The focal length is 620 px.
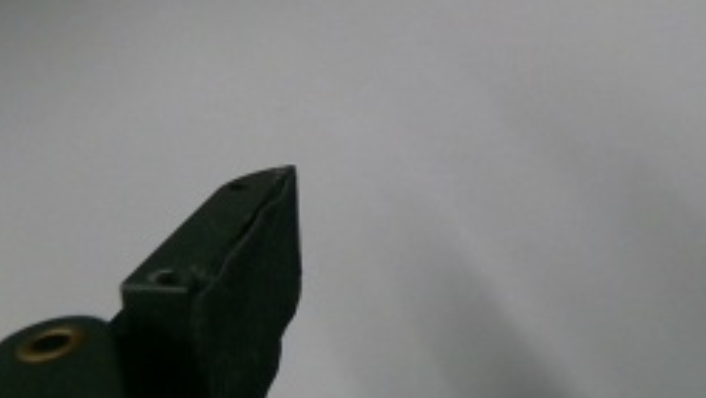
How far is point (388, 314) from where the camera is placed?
0.17 meters

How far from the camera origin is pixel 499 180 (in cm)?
18.2

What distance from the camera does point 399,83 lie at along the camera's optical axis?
0.698 ft

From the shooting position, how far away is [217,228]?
0.08 metres

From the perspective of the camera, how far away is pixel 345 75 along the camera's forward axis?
8.71 inches

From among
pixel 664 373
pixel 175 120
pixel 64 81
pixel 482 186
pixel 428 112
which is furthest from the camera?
pixel 64 81

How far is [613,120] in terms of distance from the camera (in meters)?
0.18

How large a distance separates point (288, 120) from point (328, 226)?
0.152 ft

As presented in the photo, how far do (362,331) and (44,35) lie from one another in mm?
197

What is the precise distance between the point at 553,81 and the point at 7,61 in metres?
0.22

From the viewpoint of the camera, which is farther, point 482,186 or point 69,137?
point 69,137

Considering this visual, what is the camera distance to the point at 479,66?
208mm

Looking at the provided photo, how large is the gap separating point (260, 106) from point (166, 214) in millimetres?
48

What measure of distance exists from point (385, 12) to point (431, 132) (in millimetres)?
63

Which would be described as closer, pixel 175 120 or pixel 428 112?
pixel 428 112

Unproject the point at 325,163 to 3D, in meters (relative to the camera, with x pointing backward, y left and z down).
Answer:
(-0.202, 0.008, -0.012)

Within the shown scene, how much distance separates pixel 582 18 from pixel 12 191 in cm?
20.6

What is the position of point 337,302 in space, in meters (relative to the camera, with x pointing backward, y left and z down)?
(-0.175, 0.003, 0.028)

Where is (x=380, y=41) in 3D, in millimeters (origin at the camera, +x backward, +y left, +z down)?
(-227, -10, -58)

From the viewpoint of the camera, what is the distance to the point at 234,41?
245 mm

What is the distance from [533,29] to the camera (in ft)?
0.69

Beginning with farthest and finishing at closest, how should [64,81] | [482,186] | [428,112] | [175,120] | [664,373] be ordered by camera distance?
[64,81], [175,120], [428,112], [482,186], [664,373]

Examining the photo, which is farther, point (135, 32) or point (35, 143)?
point (135, 32)
